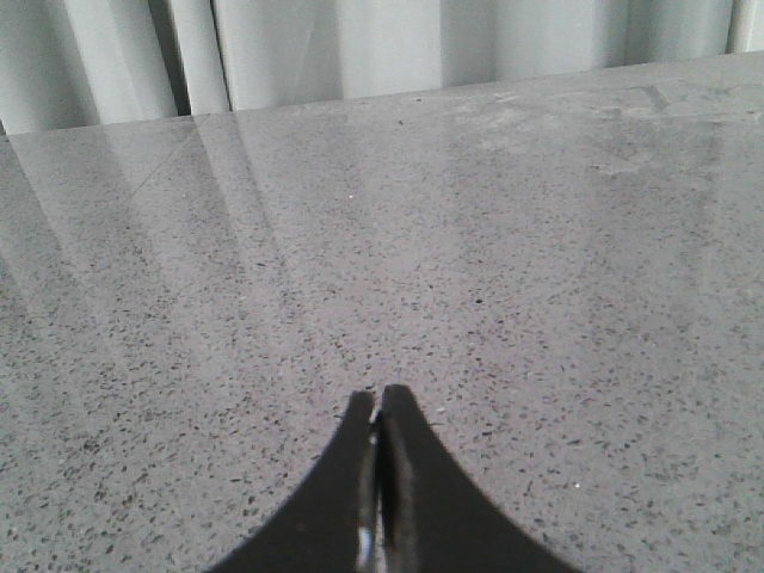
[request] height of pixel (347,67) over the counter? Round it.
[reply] 3 cm.
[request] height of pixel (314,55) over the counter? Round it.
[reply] 5 cm.
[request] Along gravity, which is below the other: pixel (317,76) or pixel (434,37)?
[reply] Pixel (317,76).
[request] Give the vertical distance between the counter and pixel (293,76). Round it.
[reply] 3 cm.
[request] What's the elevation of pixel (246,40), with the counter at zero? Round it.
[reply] 8 cm.
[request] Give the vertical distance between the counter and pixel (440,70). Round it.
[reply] 2 cm.
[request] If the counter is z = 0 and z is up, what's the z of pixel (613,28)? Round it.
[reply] 4 cm.
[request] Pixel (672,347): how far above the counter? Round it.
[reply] 0 cm.
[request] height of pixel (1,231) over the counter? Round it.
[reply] 0 cm.
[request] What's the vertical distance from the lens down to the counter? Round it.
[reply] 16 cm.
